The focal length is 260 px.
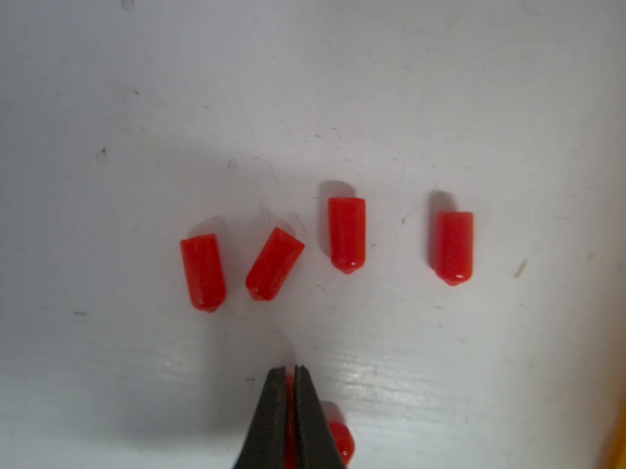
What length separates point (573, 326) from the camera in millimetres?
113

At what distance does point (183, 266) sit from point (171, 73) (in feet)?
0.202

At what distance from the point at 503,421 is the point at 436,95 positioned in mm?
121

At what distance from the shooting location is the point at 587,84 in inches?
4.22

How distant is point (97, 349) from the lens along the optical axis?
0.086 metres

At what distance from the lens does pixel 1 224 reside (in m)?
0.078

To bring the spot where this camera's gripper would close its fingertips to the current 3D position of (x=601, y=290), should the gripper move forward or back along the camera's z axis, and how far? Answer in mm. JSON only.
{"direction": "forward", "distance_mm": 18}

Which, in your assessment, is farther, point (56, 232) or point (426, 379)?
point (426, 379)

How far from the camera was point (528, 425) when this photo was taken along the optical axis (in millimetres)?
113

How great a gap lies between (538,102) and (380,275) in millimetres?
84

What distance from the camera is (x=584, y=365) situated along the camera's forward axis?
11.5 cm

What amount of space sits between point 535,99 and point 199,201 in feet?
0.419

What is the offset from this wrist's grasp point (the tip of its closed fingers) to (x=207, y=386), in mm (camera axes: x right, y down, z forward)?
(-30, 3, -2)

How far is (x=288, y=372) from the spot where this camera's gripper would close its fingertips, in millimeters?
3

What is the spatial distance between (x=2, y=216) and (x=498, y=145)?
6.89 inches

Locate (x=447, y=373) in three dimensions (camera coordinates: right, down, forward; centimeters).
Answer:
(5.1, 5.0, 10.7)

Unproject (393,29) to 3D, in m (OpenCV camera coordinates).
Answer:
(0.028, -0.068, 0.095)

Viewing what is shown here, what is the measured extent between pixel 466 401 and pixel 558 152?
0.096m

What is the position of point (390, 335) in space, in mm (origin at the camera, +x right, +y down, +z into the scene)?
(29, 36, 102)

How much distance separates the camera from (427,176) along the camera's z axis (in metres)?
0.100

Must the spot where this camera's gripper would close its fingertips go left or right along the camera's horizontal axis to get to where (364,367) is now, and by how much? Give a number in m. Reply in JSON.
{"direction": "right", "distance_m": 0.028}

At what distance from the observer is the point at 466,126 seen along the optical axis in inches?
3.97

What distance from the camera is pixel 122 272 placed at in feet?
0.281

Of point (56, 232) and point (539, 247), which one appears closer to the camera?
point (56, 232)
